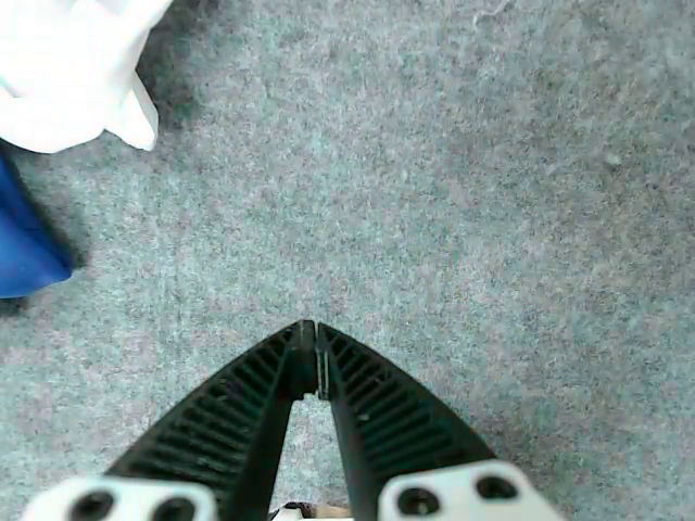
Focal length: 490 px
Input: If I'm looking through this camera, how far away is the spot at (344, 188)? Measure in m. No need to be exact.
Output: 0.21 m
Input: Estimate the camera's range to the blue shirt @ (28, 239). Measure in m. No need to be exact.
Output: 0.20 m
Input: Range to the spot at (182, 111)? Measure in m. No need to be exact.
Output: 0.21 m
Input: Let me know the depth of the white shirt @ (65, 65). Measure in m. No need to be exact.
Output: 0.18 m
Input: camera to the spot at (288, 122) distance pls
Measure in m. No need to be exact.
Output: 0.21 m
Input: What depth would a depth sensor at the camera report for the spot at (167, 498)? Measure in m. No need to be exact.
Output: 0.07 m
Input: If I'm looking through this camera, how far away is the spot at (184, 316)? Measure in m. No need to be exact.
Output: 0.23 m
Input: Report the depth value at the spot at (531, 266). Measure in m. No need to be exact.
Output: 0.22 m
